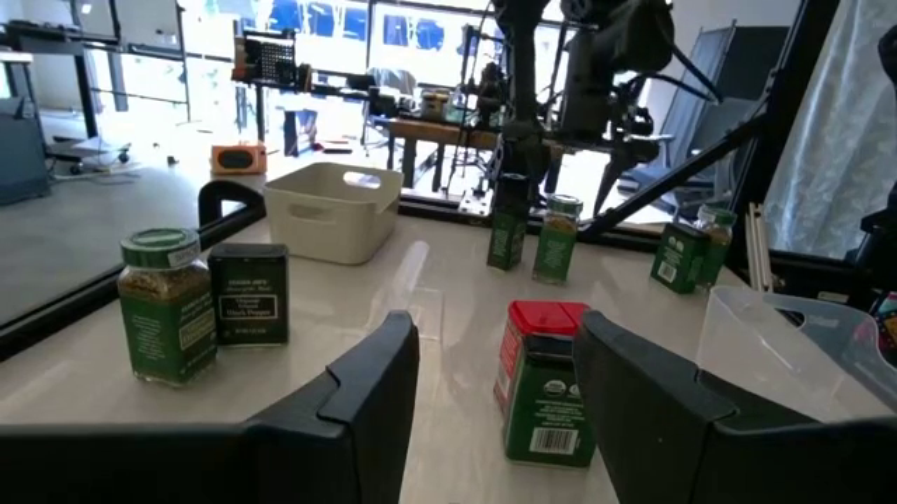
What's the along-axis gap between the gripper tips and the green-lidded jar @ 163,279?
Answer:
20.9 cm or so.
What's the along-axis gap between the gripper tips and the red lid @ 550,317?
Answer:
19.4 cm or so.
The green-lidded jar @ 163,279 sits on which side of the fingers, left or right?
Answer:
Left, as far as I can tell.
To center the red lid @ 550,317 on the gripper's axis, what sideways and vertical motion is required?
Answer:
Shift 5.9 cm to the right and 9.6 cm down.
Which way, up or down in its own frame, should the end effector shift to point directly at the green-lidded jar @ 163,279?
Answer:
Shift down.
